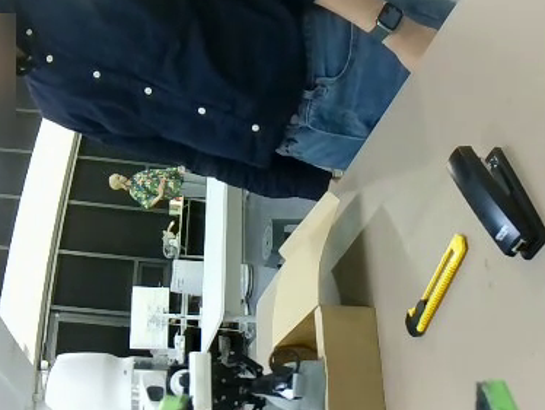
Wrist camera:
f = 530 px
- Tell me the distance from the camera to the box at [347, 369].
[A] 26.2 inches [B] 53.9 inches [C] 37.6 inches [D] 18.3 inches
- A
- Tell me the distance from the camera to the knife at [437, 285].
[A] 21.6 inches [B] 13.5 inches
- A
- Tell me the distance from the camera to the point at [448, 292].
[A] 21.5 inches [B] 12.9 inches [C] 36.0 inches [D] 7.7 inches
- A
- Tell me the distance from the camera to the point at [519, 56].
[A] 42.5 inches [B] 18.2 inches [C] 64.8 inches [D] 27.8 inches
- B
- Tell me the distance from the camera to the point at [40, 231].
[A] 87.0 inches [B] 51.0 inches [C] 148.6 inches [D] 253.6 inches
- D
